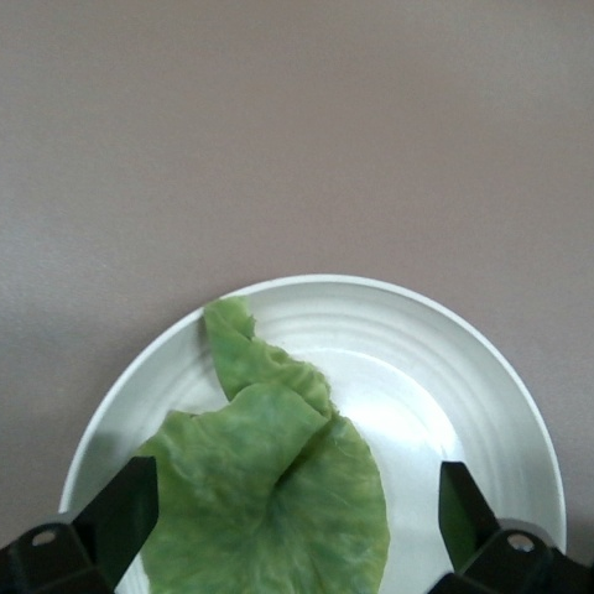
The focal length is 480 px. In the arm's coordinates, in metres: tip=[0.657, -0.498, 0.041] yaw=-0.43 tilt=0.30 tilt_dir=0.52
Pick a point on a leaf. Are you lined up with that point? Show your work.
Leaf: at (270, 495)
Where the gripper would land: (291, 468)
Gap right in the image ≈ -0.009 m
Gap up in the image ≈ -0.010 m
Image right, in the arm's axes = (cos(yaw), sin(yaw)) = (cos(-0.43), sin(-0.43)) = (0.909, -0.417)
Image up, in the arm's axes = (-sin(yaw), cos(yaw)) = (0.417, 0.909)
Move = gap right × image right + gap up × image up = -0.009 × (0.909, -0.417) + (-0.010) × (0.417, 0.909) = (-0.012, -0.005) m
New position = tip + move = (0.657, -0.498) + (-0.012, -0.005) = (0.645, -0.503) m
Length of the move = √((-0.012)² + (-0.005)²) = 0.013 m
Lined up (within 0.02 m)? 0.013 < 0.02, so yes
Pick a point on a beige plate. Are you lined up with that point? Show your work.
Beige plate: at (474, 384)
Where the gripper would land: (291, 468)
Gap right in the image ≈ 0.081 m
Gap up in the image ≈ 0.033 m
Image right, in the arm's axes = (cos(yaw), sin(yaw)) = (cos(-0.43), sin(-0.43)) = (0.909, -0.417)
Image up, in the arm's axes = (-sin(yaw), cos(yaw)) = (0.417, 0.909)
Move = gap right × image right + gap up × image up = 0.081 × (0.909, -0.417) + 0.033 × (0.417, 0.909) = (0.087, -0.004) m
New position = tip + move = (0.657, -0.498) + (0.087, -0.004) = (0.744, -0.502) m
Length of the move = √(0.087² + (-0.004)²) = 0.087 m
Lined up (within 0.02 m)? 0.087 ≥ 0.02, so no
